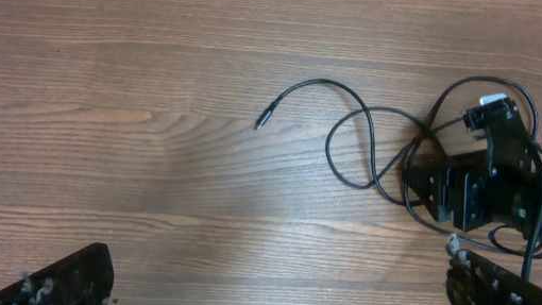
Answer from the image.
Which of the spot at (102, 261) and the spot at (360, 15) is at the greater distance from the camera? Looks like the spot at (360, 15).
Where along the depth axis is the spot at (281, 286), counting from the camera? Its depth is about 426 mm.
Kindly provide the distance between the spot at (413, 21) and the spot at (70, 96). I get 459 mm.
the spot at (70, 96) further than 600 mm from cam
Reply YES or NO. NO
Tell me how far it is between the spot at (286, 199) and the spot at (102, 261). Close to 348 mm.
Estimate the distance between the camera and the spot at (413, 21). The spot at (413, 21) sits about 466 mm away.
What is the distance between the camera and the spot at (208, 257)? The depth is 423 mm.
